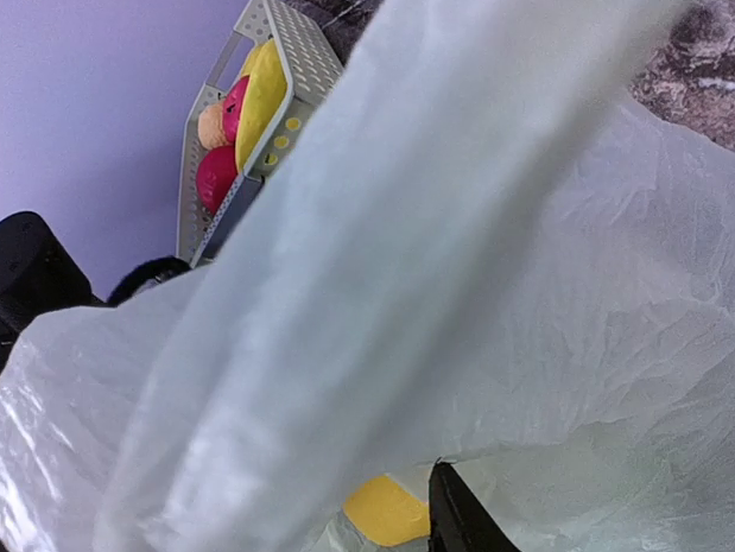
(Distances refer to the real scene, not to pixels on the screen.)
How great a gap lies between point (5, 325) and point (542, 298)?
28.0cm

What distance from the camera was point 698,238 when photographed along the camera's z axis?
12.0 cm

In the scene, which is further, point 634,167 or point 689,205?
point 634,167

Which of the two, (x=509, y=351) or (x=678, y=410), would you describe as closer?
(x=678, y=410)

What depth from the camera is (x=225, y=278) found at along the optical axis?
0.497ft

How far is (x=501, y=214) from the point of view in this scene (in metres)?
0.165

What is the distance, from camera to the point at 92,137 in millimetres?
501

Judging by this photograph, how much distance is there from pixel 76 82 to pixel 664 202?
0.697 metres

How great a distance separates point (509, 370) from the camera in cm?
15.8

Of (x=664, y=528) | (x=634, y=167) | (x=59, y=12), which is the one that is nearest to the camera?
(x=664, y=528)

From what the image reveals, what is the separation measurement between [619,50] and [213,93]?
18.05 inches

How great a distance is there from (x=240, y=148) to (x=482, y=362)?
27.2cm

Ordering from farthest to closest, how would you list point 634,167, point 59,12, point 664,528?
point 59,12, point 634,167, point 664,528

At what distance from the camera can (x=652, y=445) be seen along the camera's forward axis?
11.7 cm

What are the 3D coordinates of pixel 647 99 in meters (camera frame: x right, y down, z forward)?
(0.125, -0.078, 0.139)

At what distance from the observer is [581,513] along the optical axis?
131 millimetres

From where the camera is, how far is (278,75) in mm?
315

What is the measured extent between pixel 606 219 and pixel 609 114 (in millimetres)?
51

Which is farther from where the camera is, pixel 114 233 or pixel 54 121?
pixel 114 233

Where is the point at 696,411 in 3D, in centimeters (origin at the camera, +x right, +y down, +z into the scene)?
(11.9, 4.9, 10.8)

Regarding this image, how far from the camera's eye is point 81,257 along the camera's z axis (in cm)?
54.9

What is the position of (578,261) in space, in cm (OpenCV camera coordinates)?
(8.8, -0.6, 15.4)

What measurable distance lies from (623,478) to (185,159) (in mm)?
490
